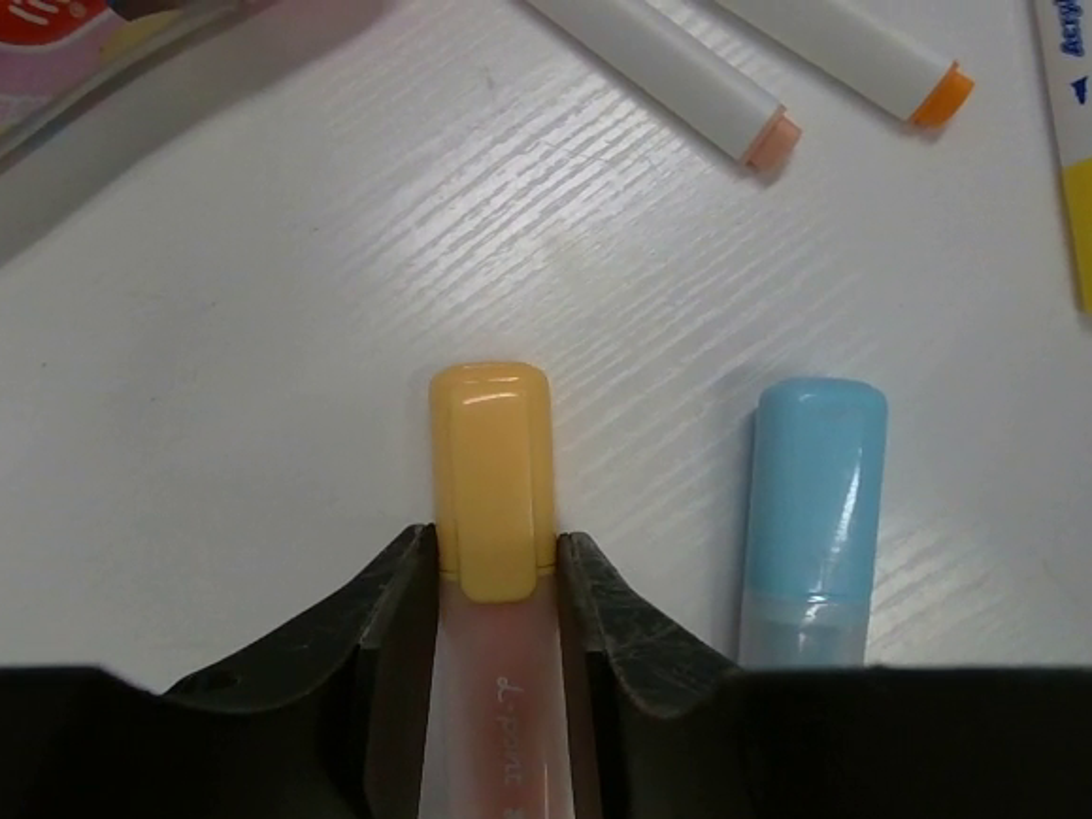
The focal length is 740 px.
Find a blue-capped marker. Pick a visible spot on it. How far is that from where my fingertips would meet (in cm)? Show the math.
Where the fingertips would meet: at (498, 544), depth ≈ 14.9 cm
Blue-capped marker: at (821, 429), depth ≈ 13.7 cm
Ahead = object depth − fingertip depth = 13.7 − 14.9 = -1.2 cm
Right of the fingertips ≈ 6.0 cm
Down from the fingertips ≈ -2.3 cm
Total distance = √(ahead² + right² + down²) = √((-1.2)² + 6.0² + (-2.3)²) = 6.5 cm
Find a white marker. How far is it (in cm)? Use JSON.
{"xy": [704, 93], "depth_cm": 14.5}
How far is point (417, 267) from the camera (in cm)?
15.2
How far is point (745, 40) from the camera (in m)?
0.151
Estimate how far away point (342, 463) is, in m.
0.153
